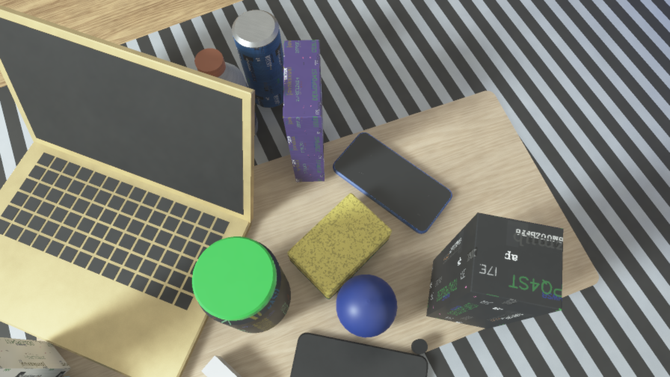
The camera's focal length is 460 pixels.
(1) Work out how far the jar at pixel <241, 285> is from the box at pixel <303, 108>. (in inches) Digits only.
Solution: 6.8
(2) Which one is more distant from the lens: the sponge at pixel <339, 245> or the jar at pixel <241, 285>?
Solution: sponge
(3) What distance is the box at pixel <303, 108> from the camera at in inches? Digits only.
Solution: 17.2
